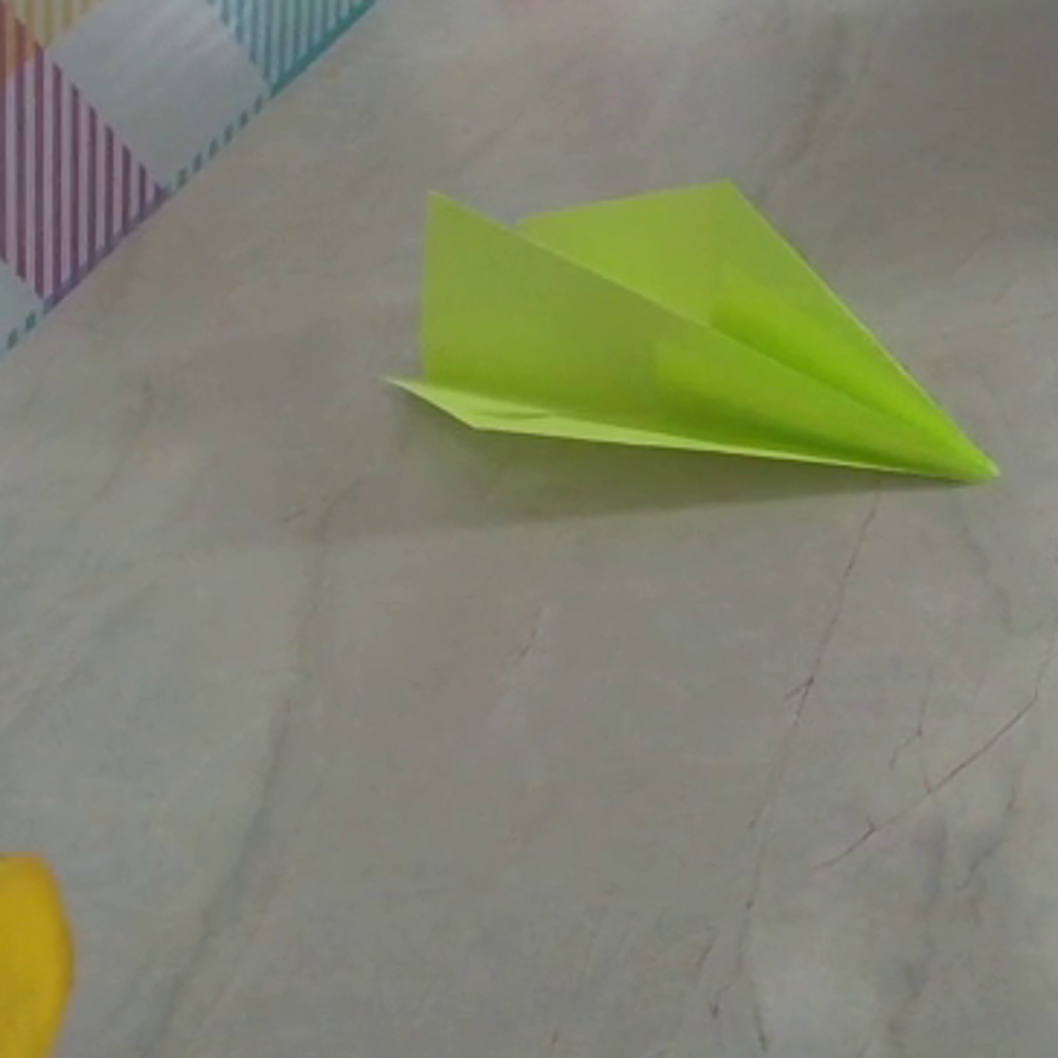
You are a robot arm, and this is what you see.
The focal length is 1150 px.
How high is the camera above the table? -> around 235 millimetres
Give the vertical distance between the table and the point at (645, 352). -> around 26 millimetres
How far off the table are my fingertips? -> around 148 millimetres
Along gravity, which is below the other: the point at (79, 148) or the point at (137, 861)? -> the point at (137, 861)
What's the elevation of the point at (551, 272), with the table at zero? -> around 44 millimetres
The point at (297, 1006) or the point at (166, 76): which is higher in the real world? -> the point at (166, 76)
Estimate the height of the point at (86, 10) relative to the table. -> around 78 millimetres
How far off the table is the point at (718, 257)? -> around 21 millimetres
